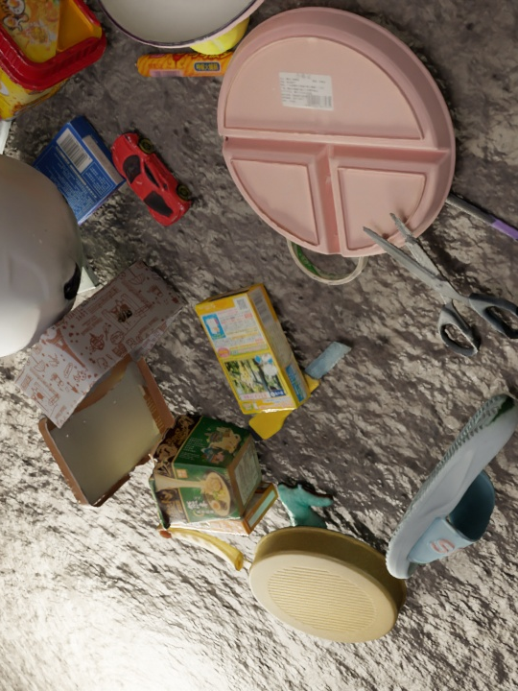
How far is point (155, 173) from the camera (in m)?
0.913
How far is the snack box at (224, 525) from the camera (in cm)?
114.1
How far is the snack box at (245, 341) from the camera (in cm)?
96.8
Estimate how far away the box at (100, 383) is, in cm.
103.8
